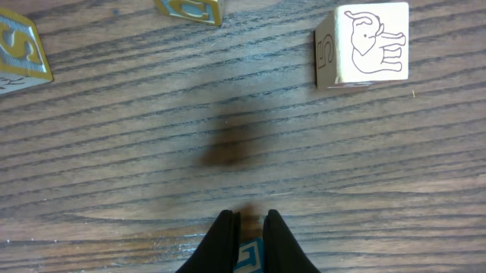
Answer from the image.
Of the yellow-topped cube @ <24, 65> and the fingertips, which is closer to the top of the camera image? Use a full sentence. The yellow-topped cube @ <24, 65> is nearer the top of the camera image than the fingertips.
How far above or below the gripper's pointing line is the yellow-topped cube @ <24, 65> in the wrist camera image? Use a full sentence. Viewed through the wrist-mounted camera, the yellow-topped cube @ <24, 65> is displaced vertically from the gripper's boresight by 5.3 cm up.
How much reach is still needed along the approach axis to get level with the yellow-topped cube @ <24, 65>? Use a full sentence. The approach depth from the fingertips to the yellow-topped cube @ <24, 65> is about 3.9 cm.
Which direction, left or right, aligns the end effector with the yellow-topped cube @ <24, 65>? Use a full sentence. For alignment with the yellow-topped cube @ <24, 65>, the direction of travel is left.
